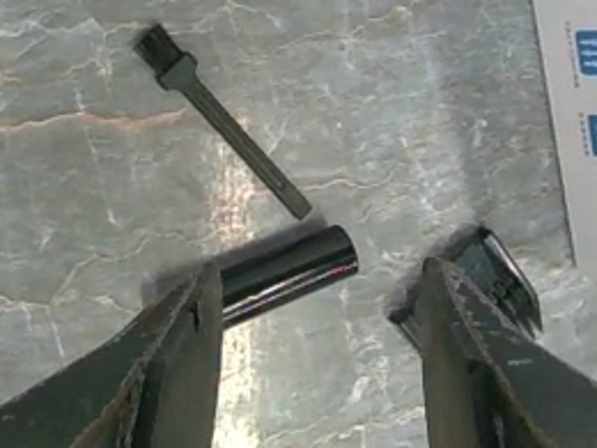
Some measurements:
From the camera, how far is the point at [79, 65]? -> About 0.274 meters
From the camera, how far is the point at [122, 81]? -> About 0.280 meters
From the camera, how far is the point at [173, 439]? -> About 0.106 meters
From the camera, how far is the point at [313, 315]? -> About 0.317 meters
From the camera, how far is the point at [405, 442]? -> About 0.340 meters
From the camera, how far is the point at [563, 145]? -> About 0.329 meters
